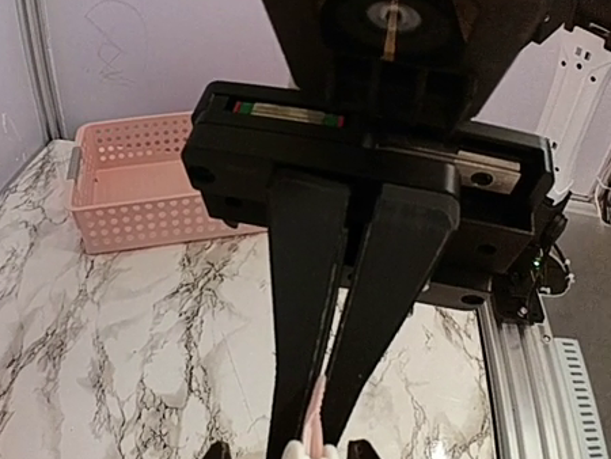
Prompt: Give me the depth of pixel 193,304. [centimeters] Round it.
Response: 50

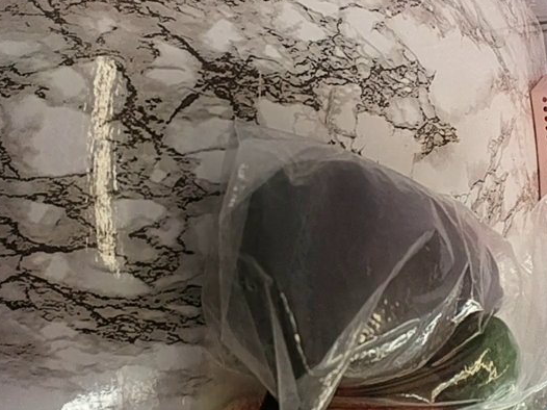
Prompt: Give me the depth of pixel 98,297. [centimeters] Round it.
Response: 10

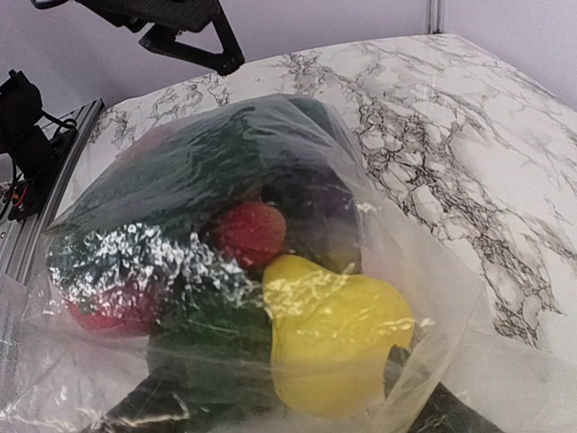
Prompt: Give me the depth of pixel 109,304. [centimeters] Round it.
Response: 14

